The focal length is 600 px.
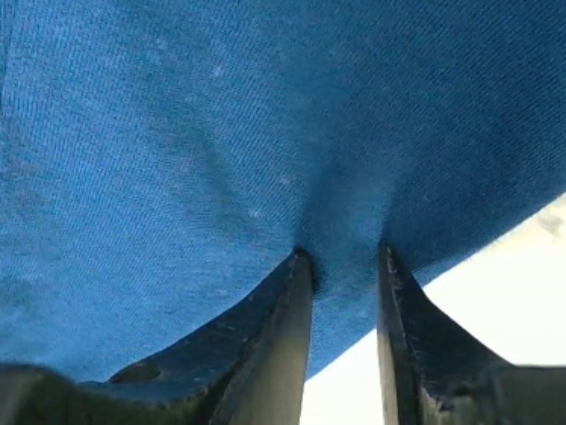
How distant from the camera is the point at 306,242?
0.466ft

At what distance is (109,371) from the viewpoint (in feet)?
0.601

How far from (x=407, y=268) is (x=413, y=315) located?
0.029 metres

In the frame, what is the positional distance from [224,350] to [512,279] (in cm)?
9.3

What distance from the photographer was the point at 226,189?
133 mm

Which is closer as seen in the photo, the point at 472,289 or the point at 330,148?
the point at 330,148

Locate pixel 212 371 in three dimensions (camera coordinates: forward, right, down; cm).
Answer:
(7.8, -0.9, 2.0)

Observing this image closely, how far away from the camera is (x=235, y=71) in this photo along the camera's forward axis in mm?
115

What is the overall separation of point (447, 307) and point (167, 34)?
10.2 centimetres

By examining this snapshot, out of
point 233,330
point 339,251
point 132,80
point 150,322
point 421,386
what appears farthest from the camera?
point 150,322

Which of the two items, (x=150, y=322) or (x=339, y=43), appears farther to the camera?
(x=150, y=322)

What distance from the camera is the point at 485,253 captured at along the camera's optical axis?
144 millimetres

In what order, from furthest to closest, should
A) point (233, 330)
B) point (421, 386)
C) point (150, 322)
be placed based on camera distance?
1. point (150, 322)
2. point (233, 330)
3. point (421, 386)

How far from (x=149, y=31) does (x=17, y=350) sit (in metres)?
0.110

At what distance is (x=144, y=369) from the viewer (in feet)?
0.263

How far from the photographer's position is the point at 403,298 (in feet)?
0.352

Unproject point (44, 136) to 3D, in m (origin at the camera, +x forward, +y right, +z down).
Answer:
(0.129, -0.048, -0.016)

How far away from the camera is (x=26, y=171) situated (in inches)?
5.32

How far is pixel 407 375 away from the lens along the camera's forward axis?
80mm

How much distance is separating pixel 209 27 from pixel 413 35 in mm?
37

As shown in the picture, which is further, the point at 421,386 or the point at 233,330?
the point at 233,330

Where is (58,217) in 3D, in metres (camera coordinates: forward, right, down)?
(0.144, -0.051, 0.001)

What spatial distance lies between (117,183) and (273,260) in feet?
0.130
